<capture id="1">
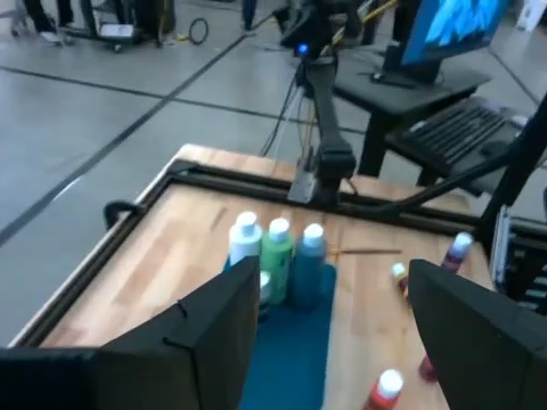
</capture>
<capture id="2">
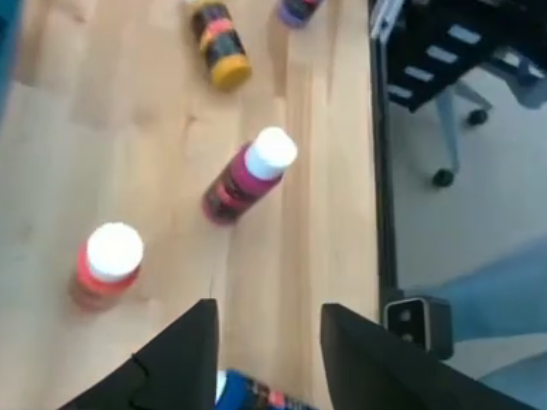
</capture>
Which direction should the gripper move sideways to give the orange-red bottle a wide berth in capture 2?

right

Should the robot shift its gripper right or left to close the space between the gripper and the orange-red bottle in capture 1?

right

